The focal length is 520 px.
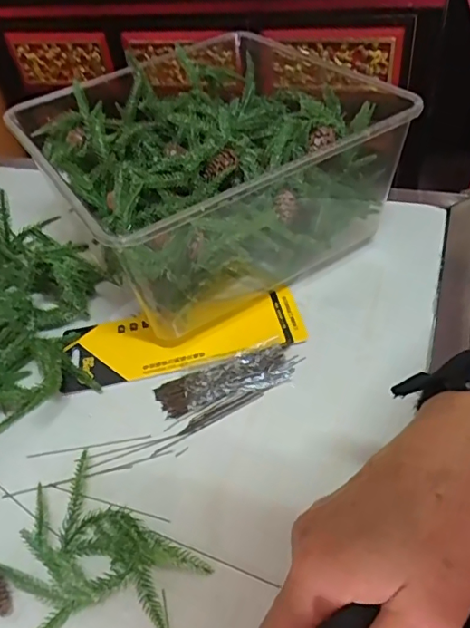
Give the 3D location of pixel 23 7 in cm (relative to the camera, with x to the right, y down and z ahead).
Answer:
(-40.4, -58.3, 100.3)

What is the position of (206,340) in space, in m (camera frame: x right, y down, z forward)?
(-0.027, 0.024, 0.480)

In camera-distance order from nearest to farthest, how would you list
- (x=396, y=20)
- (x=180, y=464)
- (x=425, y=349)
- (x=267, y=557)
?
(x=267, y=557) → (x=180, y=464) → (x=425, y=349) → (x=396, y=20)

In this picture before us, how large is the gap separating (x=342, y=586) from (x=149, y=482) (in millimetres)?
215

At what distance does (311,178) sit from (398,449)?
13.14 inches

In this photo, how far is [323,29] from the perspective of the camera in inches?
35.08

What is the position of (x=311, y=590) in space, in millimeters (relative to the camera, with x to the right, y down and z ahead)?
(30, 109, 202)

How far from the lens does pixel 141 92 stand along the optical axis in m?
0.568

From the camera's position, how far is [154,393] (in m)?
0.439

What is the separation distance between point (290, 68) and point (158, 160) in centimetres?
55.7

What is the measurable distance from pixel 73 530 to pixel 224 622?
0.381ft

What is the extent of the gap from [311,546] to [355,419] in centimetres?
19.9

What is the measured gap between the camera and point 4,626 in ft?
1.067

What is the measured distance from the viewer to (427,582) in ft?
0.596

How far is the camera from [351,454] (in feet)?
1.253

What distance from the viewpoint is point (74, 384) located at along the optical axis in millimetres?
456

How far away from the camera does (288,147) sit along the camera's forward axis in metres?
0.513

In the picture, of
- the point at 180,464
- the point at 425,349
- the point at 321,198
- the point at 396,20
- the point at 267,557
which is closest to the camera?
the point at 267,557

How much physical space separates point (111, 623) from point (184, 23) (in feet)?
3.132

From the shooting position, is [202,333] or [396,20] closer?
[202,333]

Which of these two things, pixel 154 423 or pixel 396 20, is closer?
pixel 154 423

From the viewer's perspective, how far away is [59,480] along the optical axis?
1.290 ft

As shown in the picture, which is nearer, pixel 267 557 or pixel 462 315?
pixel 267 557
